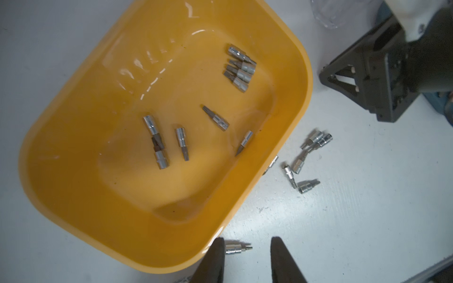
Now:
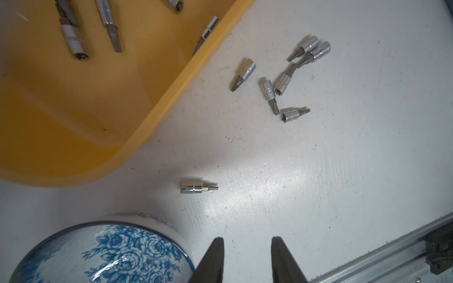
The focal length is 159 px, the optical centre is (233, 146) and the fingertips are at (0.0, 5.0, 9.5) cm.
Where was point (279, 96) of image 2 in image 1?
[296, 175]
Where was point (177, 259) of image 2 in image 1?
out of view
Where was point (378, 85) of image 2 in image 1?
[373, 156]
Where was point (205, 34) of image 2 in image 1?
[243, 143]
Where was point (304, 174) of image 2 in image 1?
[318, 231]
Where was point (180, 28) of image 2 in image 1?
[226, 139]
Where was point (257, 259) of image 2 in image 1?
out of view
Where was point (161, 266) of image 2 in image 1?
out of view
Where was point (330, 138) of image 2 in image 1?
[337, 200]
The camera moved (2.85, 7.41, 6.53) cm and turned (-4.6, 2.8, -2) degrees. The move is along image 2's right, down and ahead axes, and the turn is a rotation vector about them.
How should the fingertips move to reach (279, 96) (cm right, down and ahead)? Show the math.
Match in image 1: (296, 175)
Lens distortion: small, but non-square pixels can throw off triangulation
Depth ≈ 17.6 cm
Right of the camera ≈ 5.1 cm
Down from the camera ≈ -5.1 cm
From the fingertips = (right, down, depth) − fingertips = (5.1, -5.1, 17.6) − (0.0, 5.0, 9.5) = (5.1, -10.1, 8.1) cm
Would closing now pinch that exact spot? no
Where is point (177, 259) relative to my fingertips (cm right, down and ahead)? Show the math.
Match in image 1: out of view, so can't triangulate
Depth ≈ 15.4 cm
Right of the camera ≈ -5.5 cm
Down from the camera ≈ 10.3 cm
From the fingertips = (right, down, depth) − fingertips = (-5.5, 10.3, 15.4) − (0.0, 5.0, 9.5) = (-5.5, 5.3, 5.9) cm
Would closing now pinch that exact spot? no
